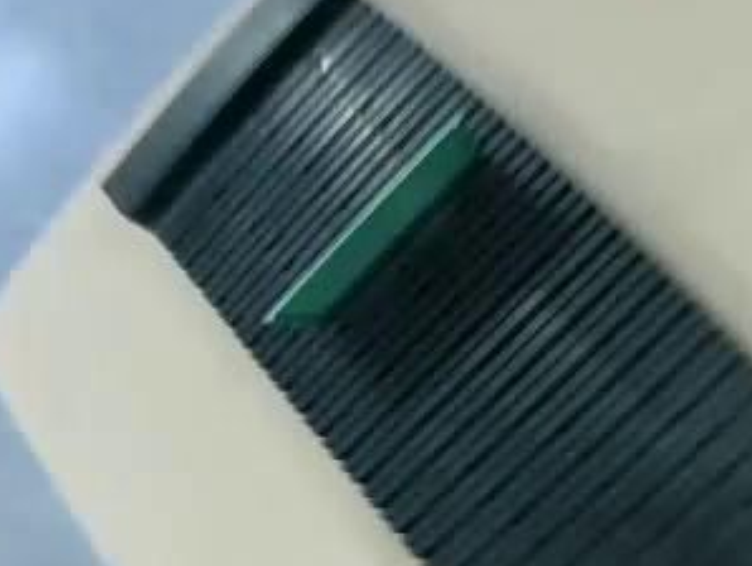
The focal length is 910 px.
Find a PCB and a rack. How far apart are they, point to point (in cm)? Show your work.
PCB: at (374, 228), depth ≈ 41.7 cm
Rack: at (571, 430), depth ≈ 39.3 cm
Difference across the image ≈ 12.6 cm
Depth difference = 41.7 − 39.3 = 2.4 cm
Straight-line distance = √(difference across the image² + depth difference²) = √(12.6² + 2.4²) = 12.8 cm
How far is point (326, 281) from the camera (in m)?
0.432
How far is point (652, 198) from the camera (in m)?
0.406
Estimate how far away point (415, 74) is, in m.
0.444
